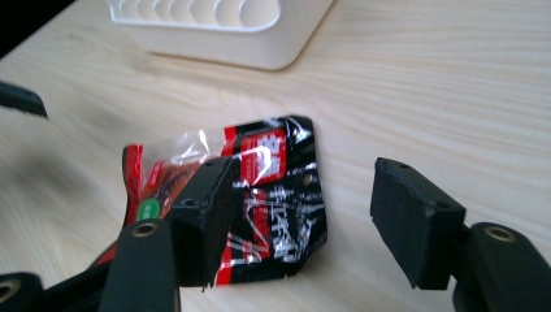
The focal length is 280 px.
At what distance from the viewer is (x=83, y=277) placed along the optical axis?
6.1 centimetres

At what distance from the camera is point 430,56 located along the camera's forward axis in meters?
0.217

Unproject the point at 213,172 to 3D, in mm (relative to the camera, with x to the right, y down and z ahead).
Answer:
(-19, 5, 89)

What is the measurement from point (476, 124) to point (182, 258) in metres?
0.191

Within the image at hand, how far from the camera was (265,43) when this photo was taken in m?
0.224

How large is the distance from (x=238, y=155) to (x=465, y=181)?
5.67 inches

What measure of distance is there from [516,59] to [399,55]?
7.6 cm

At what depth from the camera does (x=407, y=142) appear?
0.185m

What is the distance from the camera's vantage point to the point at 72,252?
0.218 meters

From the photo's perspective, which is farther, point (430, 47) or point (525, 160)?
point (430, 47)

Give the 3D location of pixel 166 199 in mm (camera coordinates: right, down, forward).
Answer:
(-72, 29, 187)

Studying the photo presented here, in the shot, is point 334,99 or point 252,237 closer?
point 252,237

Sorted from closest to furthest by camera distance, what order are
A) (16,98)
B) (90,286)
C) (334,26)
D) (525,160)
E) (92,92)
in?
(90,286) → (525,160) → (16,98) → (334,26) → (92,92)

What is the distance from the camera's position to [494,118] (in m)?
0.177

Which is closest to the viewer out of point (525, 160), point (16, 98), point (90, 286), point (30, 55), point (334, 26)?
point (90, 286)

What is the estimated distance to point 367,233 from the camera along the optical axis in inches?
6.42

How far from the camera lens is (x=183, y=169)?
200 millimetres

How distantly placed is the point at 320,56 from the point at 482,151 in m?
0.147

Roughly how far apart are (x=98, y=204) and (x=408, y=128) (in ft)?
0.826

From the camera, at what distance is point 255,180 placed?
192 mm

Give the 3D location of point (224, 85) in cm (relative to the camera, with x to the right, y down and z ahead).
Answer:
(-4.9, -6.8, 27.1)

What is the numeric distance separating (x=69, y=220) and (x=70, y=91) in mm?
200

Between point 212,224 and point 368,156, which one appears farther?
point 368,156
